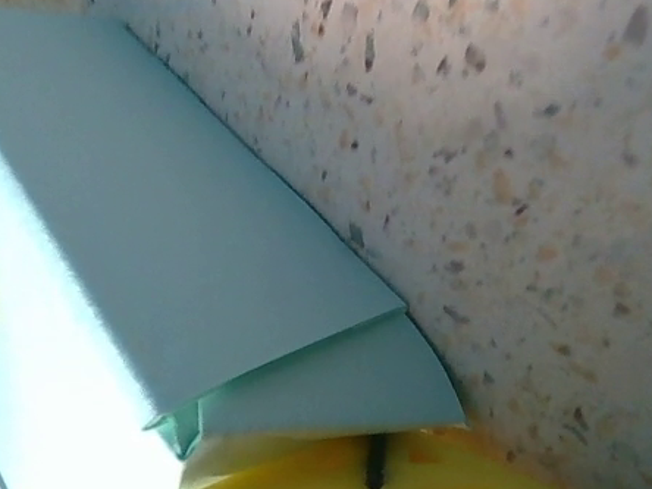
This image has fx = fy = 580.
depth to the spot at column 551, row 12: 5.9 centimetres
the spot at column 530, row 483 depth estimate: 6.8 centimetres
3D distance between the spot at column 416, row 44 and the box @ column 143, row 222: 4.5 centimetres
